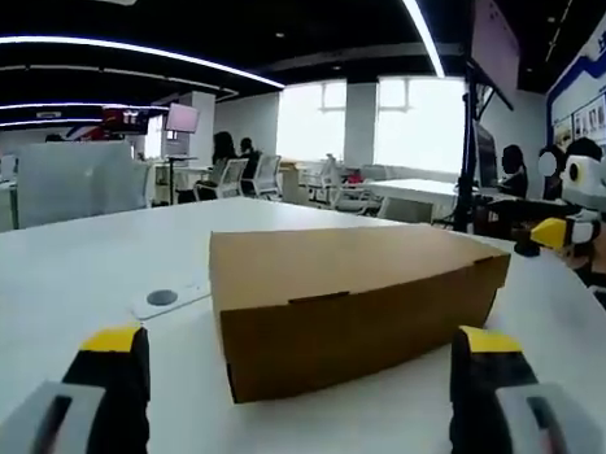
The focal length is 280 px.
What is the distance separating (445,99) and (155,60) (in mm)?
5085

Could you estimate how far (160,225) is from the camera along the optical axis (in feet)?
2.05

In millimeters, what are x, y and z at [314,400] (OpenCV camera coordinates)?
(10, 134, 180)

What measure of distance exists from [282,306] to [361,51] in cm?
464.6

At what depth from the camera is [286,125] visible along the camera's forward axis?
17.886 feet

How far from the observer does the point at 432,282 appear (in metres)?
0.19

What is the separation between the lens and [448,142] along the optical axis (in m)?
4.06

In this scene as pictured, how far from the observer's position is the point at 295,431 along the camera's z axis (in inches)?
5.91

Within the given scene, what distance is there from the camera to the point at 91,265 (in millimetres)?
349

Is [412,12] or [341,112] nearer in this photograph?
[412,12]

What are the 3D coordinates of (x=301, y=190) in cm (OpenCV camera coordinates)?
(-2.0, -63.7, 469.3)

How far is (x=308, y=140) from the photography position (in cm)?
527.9

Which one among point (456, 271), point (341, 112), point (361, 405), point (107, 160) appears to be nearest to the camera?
point (361, 405)

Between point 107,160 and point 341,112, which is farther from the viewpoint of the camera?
point 341,112

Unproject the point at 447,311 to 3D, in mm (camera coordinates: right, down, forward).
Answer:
(131, 79, 216)

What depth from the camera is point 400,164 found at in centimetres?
455.7

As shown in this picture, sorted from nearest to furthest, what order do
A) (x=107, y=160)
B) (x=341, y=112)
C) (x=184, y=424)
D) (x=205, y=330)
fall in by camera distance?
(x=184, y=424), (x=205, y=330), (x=107, y=160), (x=341, y=112)

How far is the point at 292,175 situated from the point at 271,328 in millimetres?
4561

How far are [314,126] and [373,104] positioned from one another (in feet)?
4.12

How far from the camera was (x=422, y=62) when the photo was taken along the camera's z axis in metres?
3.78

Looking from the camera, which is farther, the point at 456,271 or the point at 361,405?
the point at 456,271

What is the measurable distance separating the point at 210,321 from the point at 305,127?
5417 mm

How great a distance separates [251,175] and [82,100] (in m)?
4.12
